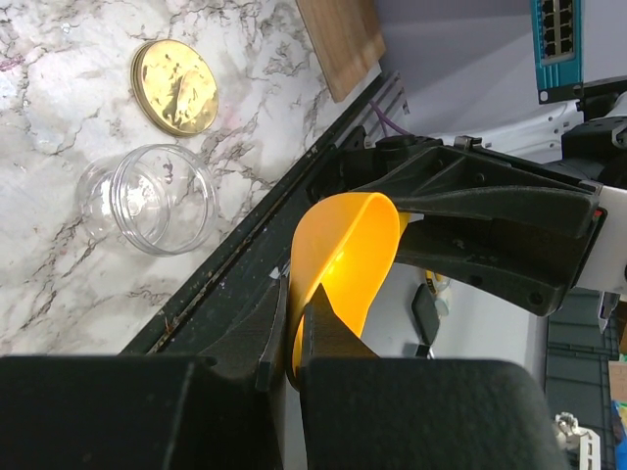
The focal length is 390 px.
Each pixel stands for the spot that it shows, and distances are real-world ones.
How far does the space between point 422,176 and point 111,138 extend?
0.793 feet

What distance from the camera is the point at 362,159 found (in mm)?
552

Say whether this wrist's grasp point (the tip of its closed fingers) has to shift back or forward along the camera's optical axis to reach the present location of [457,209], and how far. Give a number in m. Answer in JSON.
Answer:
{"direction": "forward", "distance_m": 0.059}

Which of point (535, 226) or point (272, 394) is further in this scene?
point (535, 226)

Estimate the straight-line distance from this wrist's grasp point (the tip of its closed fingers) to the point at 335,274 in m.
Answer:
0.038

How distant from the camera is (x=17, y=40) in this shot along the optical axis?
253 mm

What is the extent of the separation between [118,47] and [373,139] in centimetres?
46.9

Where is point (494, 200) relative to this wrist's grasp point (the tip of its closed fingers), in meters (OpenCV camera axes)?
(0.101, -0.040, 0.053)

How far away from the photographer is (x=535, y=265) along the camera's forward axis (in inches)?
8.59

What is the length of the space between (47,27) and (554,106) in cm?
53.9

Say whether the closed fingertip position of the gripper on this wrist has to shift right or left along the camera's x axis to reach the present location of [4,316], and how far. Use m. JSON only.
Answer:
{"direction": "left", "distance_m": 0.194}

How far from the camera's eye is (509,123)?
0.507 meters

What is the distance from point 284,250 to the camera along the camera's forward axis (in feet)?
1.578

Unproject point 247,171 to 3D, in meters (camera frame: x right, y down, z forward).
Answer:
(-0.078, -0.076, 0.429)

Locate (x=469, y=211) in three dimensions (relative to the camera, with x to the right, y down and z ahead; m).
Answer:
(0.083, -0.015, 0.207)

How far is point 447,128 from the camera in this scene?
2.655 ft

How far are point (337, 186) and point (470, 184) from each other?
13.78 inches

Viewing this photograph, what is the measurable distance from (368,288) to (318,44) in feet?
1.516

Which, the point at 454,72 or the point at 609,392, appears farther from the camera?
the point at 609,392

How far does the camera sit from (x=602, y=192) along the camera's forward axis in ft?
0.656

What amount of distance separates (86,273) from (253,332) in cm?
25.1

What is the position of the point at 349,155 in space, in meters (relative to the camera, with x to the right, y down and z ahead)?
(0.048, -0.126, 0.571)

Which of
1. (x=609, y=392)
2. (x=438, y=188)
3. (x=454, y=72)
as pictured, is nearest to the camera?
(x=438, y=188)

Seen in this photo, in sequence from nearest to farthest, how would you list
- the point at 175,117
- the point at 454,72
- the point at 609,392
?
the point at 175,117, the point at 454,72, the point at 609,392

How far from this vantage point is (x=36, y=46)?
26.2 cm

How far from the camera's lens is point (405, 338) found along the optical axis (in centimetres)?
78.6

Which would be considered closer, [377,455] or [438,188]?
[377,455]
